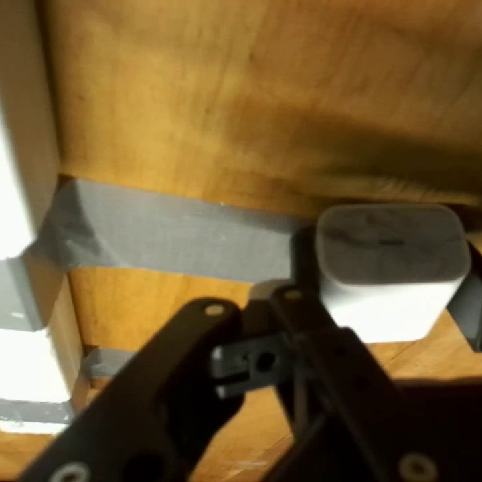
(1) How broad is the white block at (393,252)?
Solution: 4.3 centimeters
